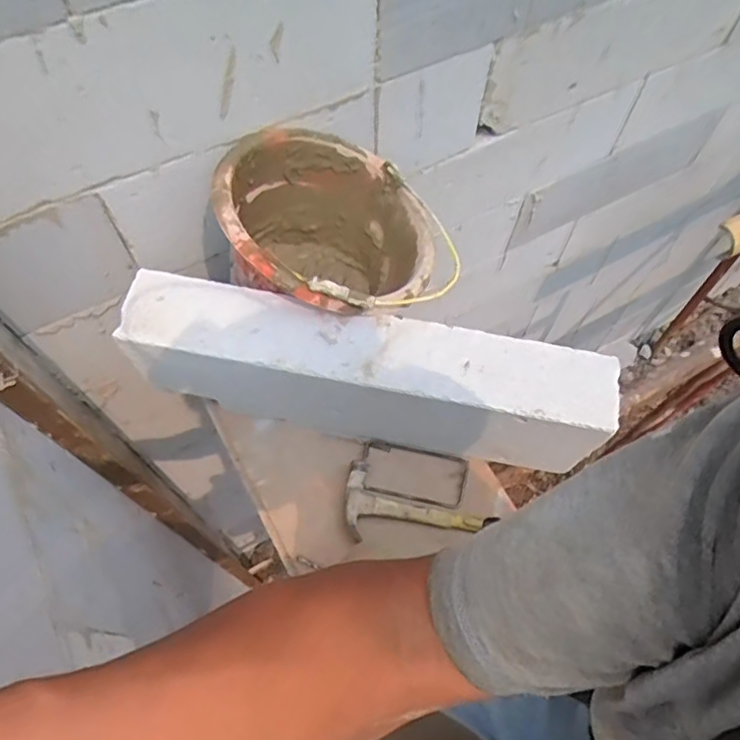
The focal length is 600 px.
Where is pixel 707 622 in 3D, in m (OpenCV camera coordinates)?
(0.127, 0.095, 0.225)

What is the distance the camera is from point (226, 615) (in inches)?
11.15

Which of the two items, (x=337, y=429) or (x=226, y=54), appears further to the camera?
(x=337, y=429)

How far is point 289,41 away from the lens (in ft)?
2.285

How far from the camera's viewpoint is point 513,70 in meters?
0.887

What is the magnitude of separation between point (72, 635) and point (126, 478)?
0.425 metres

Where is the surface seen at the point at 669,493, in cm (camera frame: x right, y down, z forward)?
(11.7, 4.8, 23.4)

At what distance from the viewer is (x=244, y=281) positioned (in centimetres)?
77.2

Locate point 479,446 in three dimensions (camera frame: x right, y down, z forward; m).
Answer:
(0.148, 0.103, 0.808)

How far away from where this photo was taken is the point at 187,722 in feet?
0.812

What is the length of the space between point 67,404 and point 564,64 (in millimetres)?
975

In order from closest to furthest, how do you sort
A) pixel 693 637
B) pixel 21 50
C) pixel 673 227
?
1. pixel 693 637
2. pixel 21 50
3. pixel 673 227

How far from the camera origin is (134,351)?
0.715 m

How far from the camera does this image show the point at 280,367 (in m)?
0.687

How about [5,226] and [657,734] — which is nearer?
[657,734]

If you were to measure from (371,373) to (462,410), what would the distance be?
0.113 m

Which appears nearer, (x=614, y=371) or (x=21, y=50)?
(x=21, y=50)

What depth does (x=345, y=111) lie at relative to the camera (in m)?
0.815

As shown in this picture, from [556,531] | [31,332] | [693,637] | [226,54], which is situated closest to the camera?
[693,637]

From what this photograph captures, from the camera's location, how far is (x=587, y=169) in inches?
49.17

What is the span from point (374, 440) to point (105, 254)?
445mm

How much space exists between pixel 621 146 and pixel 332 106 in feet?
2.578

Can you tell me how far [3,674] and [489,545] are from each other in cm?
38.4
